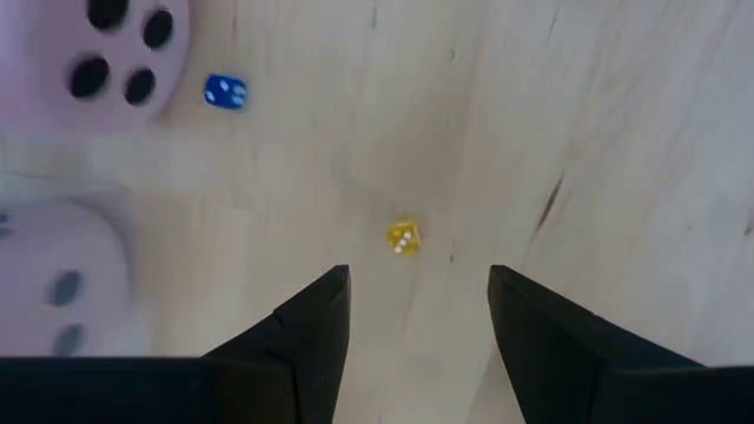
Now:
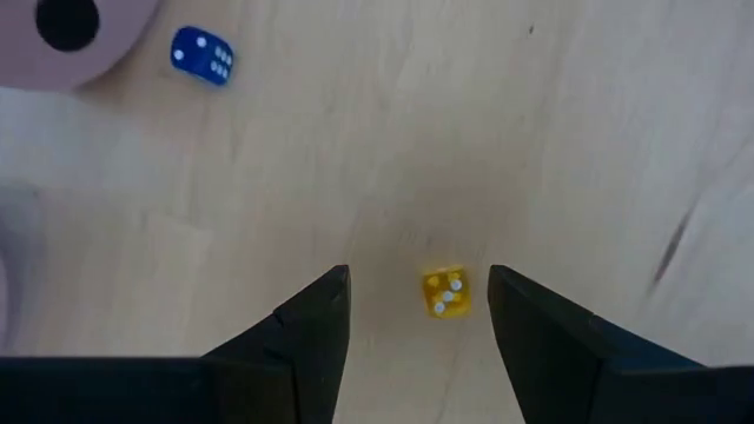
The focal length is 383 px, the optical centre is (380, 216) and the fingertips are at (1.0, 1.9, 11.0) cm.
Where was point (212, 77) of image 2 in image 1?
[234, 107]
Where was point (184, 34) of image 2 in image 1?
[212, 83]
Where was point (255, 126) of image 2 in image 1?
[267, 136]
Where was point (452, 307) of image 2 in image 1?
[406, 249]
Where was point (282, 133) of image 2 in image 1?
[286, 139]
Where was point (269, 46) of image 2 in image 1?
[269, 78]
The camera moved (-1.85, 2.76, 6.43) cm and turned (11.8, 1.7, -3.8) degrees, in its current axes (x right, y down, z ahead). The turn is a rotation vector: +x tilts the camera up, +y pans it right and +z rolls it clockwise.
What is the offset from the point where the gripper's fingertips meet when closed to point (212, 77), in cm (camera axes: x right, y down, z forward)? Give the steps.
In image 1: (234, 107)
Lens distortion: small
With the camera's turn undone = (234, 107) rotated by (-11.8, -1.7, 3.8) degrees = (232, 178)
Disparity in y = 178 - 77 = 101 px
Pixels from centre = 178 - 216 = -38 px
Depth = (focal length * move down - pixels from centre * move ahead) / disparity = (383 * 2.76 - (-38) * 6.43) / 101 = (1057.08 - (-244.34)) / 101 = 1301.42 / 101 = 12.9 cm
Right of the camera = (x - centre x) * depth / focal length = (212 - 380) * 12.9 / 383 = -5.7 cm
Down from the camera = (y - centre y) * depth / focal length = (77 - 216) * 12.9 / 383 = -4.7 cm
From the fingertips = (right, down, depth) - fingertips = (-5.7, -4.7, 12.9) - (1.0, 1.9, 11.0) = (-6.7, -6.6, 1.9) cm
Would the fingertips close on that exact spot? no
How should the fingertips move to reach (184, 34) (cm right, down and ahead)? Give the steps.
In image 1: (212, 83)
Lens distortion: small
With the camera's turn undone = (212, 83) rotated by (-11.8, -1.7, 3.8) degrees = (214, 155)
Disparity in y = 155 - 34 = 121 px
Pixels from centre = 155 - 216 = -61 px
Depth = (focal length * move down - pixels from centre * move ahead) / disparity = (383 * 2.76 - (-61) * 6.43) / 121 = (1057.08 - (-392.23)) / 121 = 1449.31 / 121 = 12.0 cm
Right of the camera = (x - centre x) * depth / focal length = (184 - 380) * 12.0 / 383 = -6.1 cm
Down from the camera = (y - centre y) * depth / focal length = (34 - 216) * 12.0 / 383 = -5.7 cm
From the fingertips = (right, down, depth) - fingertips = (-6.1, -5.7, 12.0) - (1.0, 1.9, 11.0) = (-7.1, -7.6, 1.0) cm
Would the fingertips close on that exact spot? no
